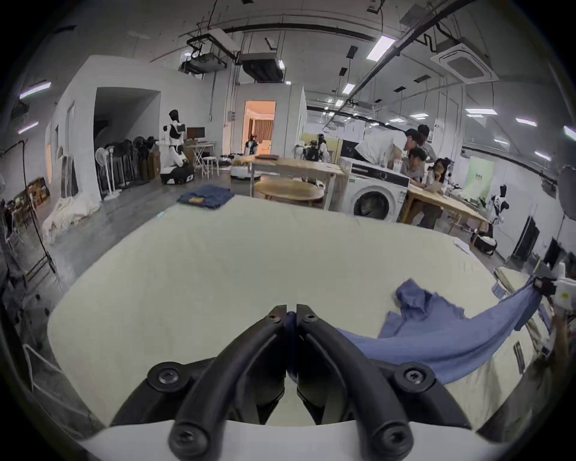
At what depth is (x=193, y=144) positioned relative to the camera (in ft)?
12.391

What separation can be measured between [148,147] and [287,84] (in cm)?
477.5

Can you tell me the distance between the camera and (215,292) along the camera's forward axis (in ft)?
1.232

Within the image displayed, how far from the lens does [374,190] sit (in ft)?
4.337

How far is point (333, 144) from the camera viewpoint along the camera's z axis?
20.720ft

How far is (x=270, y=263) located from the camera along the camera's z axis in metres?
0.501

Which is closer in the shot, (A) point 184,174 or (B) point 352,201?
(B) point 352,201

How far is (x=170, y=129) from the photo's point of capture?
2.352m

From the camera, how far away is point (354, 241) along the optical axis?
0.684 meters

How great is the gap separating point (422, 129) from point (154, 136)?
571.1 centimetres

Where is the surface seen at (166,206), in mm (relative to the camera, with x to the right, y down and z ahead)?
(-1786, -366, 2075)

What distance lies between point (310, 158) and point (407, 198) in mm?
1626

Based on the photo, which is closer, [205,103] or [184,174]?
[184,174]

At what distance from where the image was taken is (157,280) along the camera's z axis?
359mm

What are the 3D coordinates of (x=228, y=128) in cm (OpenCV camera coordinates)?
(-207.2, -355.9, 505.0)

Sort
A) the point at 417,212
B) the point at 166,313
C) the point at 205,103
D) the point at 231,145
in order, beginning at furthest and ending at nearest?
1. the point at 231,145
2. the point at 205,103
3. the point at 417,212
4. the point at 166,313

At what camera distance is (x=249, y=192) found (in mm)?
2886

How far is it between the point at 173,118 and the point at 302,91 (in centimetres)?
456.2

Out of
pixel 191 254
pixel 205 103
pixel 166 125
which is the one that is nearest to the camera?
pixel 191 254

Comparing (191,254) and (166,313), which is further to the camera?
(191,254)

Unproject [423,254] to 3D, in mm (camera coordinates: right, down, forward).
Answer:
(646, 114, 647)

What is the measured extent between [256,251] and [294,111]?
6.118 m

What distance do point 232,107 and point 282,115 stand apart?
1793 millimetres
